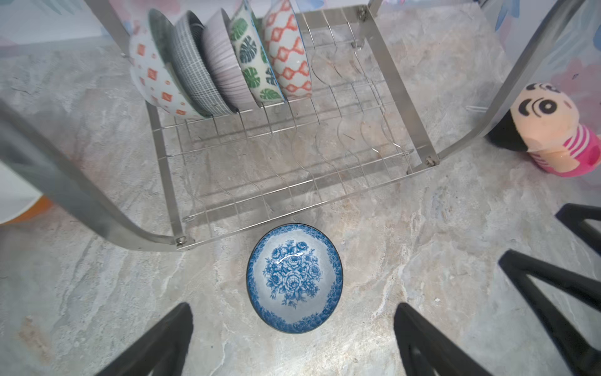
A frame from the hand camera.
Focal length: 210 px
<question>Compute the depth of the point at (416, 112) in camera coordinates. Tell me briefly.</question>
<answer>About 0.316m from the camera.</answer>
<question>Camera distance of the point at (320, 120)? Tell me briefly.</question>
<answer>Roughly 0.373m from the viewpoint.</answer>
<question>I want to know how far the point at (505, 304) is from the camera. Tell me briefly.</question>
<answer>Maybe 0.337m.</answer>
<question>Please give distance of the point at (356, 174) from the point at (320, 120). Tell me briefly.</question>
<answer>About 0.110m apart.</answer>
<question>What's the camera's distance to the point at (427, 348)? Tell me briefly.</question>
<answer>The point at (427, 348) sits about 0.073m away.</answer>
<question>Would you say the point at (184, 156) sits under 0.2m away from the camera?</question>
<answer>no</answer>
